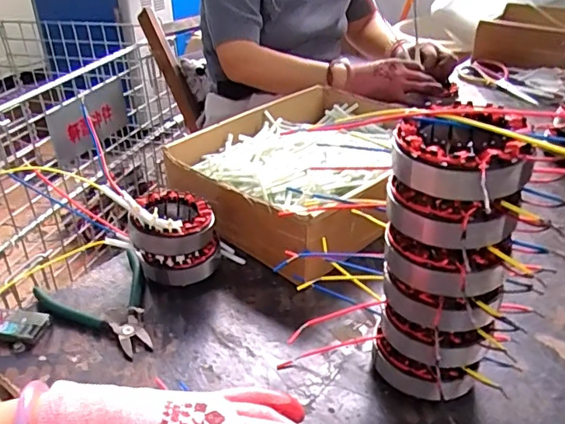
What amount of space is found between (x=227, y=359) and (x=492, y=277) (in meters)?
0.24

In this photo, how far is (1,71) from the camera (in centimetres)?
177.4

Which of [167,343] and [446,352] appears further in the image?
[167,343]

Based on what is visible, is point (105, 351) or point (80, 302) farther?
point (80, 302)

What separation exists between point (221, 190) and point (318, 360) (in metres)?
0.21

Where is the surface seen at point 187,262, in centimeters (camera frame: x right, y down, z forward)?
(-9.8, 5.3, 53.8)

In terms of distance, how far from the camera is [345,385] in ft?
1.50

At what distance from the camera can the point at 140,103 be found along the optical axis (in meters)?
1.42

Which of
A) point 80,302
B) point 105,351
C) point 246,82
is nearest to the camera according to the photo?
point 105,351

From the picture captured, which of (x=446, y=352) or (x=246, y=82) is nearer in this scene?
(x=446, y=352)

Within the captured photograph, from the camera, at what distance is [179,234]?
509mm

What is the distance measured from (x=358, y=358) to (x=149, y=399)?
0.699 ft

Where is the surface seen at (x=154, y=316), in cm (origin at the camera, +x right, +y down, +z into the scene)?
(-12.9, 10.6, 52.4)

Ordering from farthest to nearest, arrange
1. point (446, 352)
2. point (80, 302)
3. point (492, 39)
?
point (492, 39) > point (80, 302) > point (446, 352)

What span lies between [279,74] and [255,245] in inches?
20.24

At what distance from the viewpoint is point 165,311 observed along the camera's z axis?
0.53 m

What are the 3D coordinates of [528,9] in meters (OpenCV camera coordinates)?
(0.559, -0.462, 1.244)

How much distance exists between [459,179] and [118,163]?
3.748ft

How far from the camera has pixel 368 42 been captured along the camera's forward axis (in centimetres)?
124.3

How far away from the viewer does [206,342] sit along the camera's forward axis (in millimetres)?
493

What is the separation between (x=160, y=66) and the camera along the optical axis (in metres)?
1.36

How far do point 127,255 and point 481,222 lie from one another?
390 millimetres

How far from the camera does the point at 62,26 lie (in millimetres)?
1533
